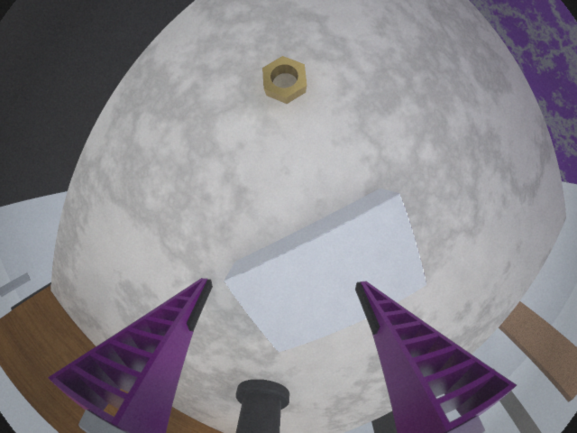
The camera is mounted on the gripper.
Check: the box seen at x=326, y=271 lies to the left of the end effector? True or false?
False
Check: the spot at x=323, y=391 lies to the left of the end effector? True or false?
False
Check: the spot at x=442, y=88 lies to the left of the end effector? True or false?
False
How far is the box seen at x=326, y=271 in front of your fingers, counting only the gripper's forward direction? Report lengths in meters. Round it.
0.08 m
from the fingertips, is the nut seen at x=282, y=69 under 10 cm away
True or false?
False
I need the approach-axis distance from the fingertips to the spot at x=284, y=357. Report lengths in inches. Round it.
4 in
